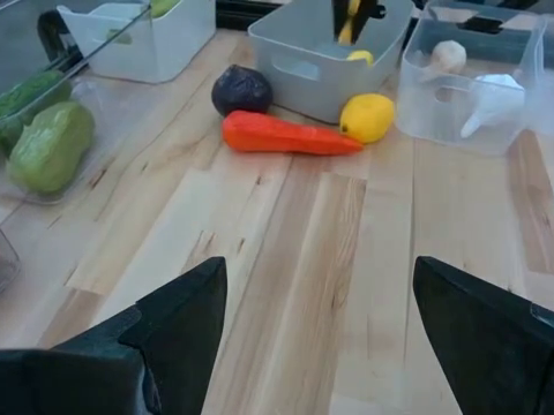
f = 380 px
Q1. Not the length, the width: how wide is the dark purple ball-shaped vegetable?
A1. 0.063 meters

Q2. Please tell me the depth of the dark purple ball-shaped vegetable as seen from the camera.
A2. 0.387 meters

